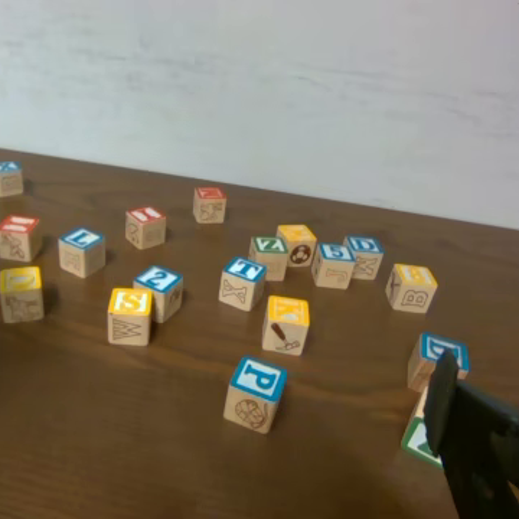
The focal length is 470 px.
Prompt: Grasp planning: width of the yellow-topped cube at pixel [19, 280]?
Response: It measures about 2.9 cm.

